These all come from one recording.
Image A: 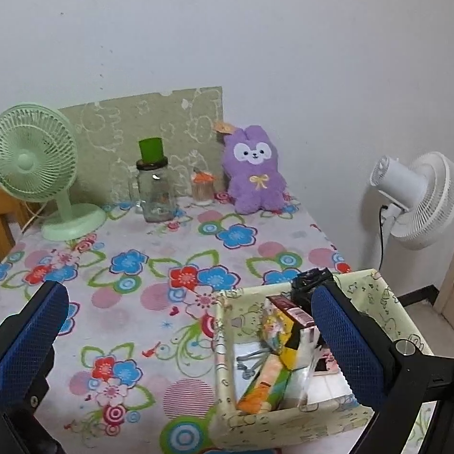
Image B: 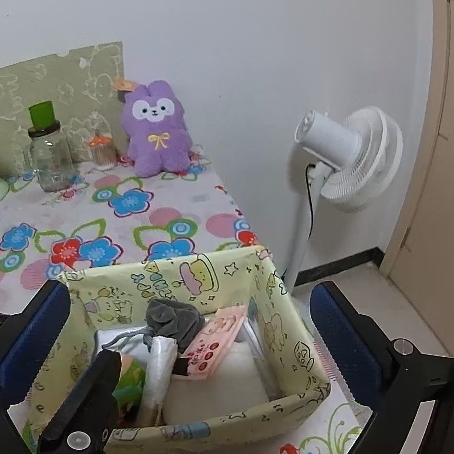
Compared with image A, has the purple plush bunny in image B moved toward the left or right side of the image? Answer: left
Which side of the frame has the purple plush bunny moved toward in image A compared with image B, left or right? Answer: right
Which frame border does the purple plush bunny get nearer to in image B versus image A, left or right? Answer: left
